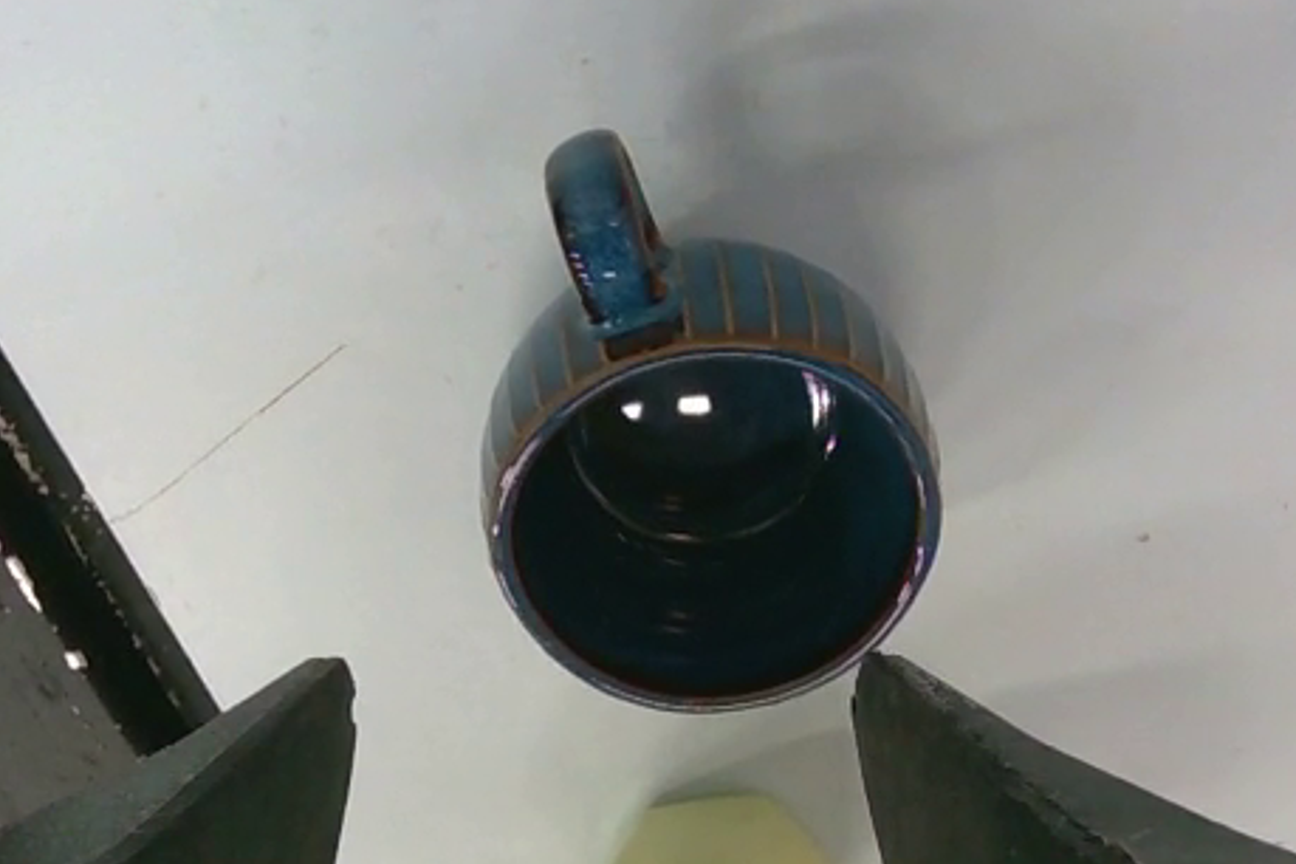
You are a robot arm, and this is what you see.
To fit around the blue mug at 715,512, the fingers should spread 7.8 centimeters.
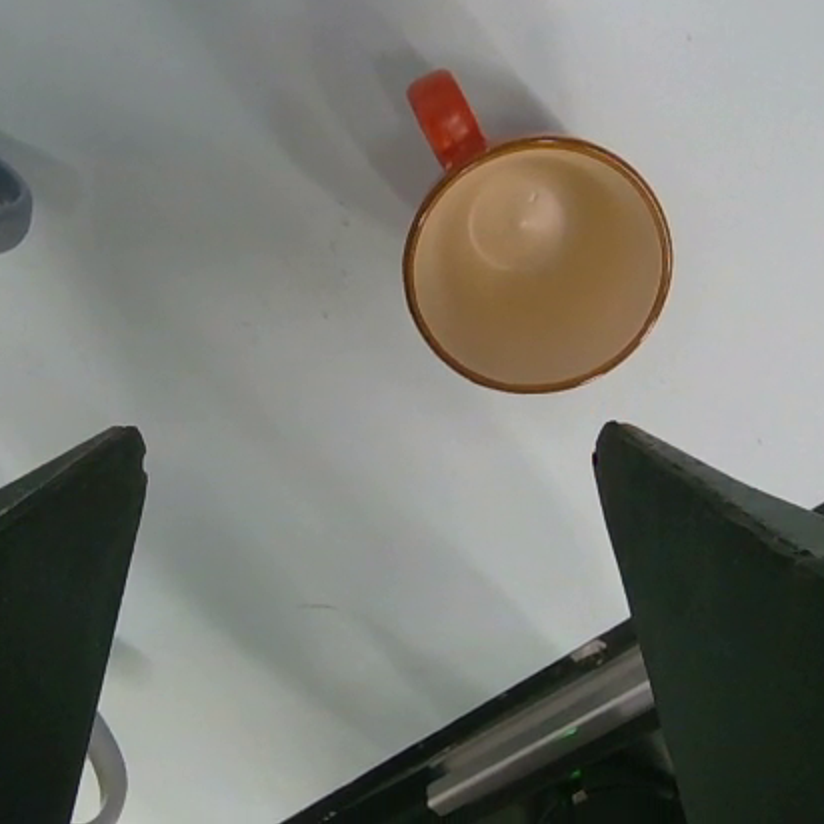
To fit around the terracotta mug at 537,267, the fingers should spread 6.1 centimeters.
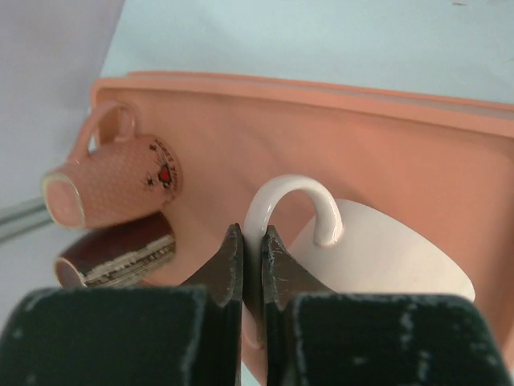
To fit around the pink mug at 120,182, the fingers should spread 9.9 centimeters.
